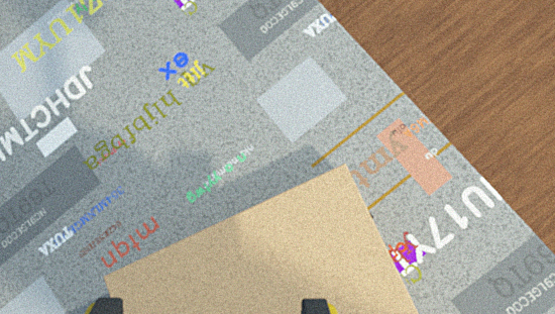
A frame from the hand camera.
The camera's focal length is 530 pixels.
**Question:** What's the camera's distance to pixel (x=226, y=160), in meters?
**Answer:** 0.397 m.

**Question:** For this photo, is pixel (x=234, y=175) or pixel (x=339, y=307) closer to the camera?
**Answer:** Pixel (x=339, y=307).

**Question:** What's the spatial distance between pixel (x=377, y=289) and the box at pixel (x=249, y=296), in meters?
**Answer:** 0.075 m.

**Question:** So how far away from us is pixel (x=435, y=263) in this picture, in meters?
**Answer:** 0.357 m.

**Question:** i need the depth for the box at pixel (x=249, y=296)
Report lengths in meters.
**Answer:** 0.315 m.

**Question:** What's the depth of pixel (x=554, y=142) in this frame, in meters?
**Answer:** 1.202 m.

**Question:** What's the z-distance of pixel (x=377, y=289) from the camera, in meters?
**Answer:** 0.304 m.

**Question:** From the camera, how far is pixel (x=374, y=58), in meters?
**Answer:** 1.315 m.

